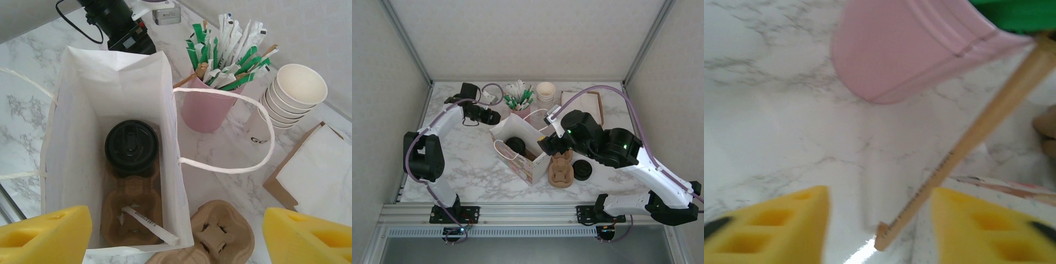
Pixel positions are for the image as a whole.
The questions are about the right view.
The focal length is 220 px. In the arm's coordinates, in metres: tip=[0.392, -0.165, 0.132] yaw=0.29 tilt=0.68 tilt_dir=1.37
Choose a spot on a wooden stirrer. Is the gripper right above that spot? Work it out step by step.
Wooden stirrer: pixel (962, 148)
Where the gripper would land: (837, 170)
Offset right in the picture ~ 0.041 m
Offset up in the picture ~ 0.022 m
Picture right, in the arm's axes = (cos(yaw), sin(yaw)) = (cos(0.29), sin(0.29)) = (0.958, 0.286)
Picture up, in the arm's axes = (-sin(yaw), cos(yaw)) = (-0.286, 0.958)
Move = offset right * picture right + offset up * picture up = 0.041 * (0.958, 0.286) + 0.022 * (-0.286, 0.958) = (0.033, 0.033) m
Target = tip + move = (0.392, -0.165) + (0.033, 0.033) = (0.425, -0.132) m
Distance to move = sqrt(0.033**2 + 0.033**2) = 0.047 m
Lined up (within 0.02 m)? 0.047 >= 0.02, so no
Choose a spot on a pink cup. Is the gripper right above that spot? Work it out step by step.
Pink cup: pixel (913, 49)
Where the gripper would land: (837, 170)
Offset right in the picture ~ 0.017 m
Offset up in the picture ~ 0.072 m
Picture right, in the arm's axes = (cos(yaw), sin(yaw)) = (cos(0.29), sin(0.29)) = (0.958, 0.286)
Picture up, in the arm's axes = (-sin(yaw), cos(yaw)) = (-0.286, 0.958)
Move = offset right * picture right + offset up * picture up = 0.017 * (0.958, 0.286) + 0.072 * (-0.286, 0.958) = (-0.004, 0.074) m
Target = tip + move = (0.392, -0.165) + (-0.004, 0.074) = (0.388, -0.091) m
Distance to move = sqrt((-0.004)**2 + 0.074**2) = 0.074 m
Lined up (within 0.02 m)? 0.074 >= 0.02, so no
